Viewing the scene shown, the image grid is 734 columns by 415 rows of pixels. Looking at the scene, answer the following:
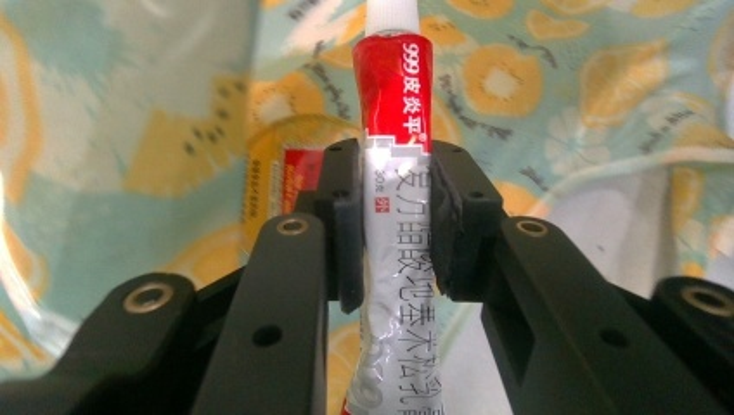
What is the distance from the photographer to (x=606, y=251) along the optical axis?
186 millimetres

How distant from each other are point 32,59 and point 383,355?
202 millimetres

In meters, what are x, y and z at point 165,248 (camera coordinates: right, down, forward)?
(-0.085, 0.018, 0.158)

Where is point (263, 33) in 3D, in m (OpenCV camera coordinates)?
(-0.052, -0.088, 0.190)

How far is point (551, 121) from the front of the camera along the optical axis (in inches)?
7.74

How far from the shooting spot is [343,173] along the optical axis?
0.090 metres

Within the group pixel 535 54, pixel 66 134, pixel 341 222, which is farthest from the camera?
pixel 535 54

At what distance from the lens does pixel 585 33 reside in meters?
0.207

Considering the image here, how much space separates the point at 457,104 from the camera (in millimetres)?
196

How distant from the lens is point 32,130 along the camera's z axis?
0.161 m

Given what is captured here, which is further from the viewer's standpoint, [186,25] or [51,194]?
[186,25]

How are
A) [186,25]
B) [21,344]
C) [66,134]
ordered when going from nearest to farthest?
1. [21,344]
2. [66,134]
3. [186,25]

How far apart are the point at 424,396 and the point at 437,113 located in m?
0.143

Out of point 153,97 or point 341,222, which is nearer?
point 341,222

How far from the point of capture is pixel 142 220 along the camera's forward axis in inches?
6.28

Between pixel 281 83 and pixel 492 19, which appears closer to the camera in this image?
pixel 281 83

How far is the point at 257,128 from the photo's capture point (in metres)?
0.178

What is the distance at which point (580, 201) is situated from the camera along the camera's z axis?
0.190m

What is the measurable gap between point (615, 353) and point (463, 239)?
35 millimetres

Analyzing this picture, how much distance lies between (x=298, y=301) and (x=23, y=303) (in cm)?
15.1

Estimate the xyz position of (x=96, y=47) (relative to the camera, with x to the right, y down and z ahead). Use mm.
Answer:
(-127, -75, 175)

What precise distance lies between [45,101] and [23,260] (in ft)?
0.232

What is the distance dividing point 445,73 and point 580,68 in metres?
0.075
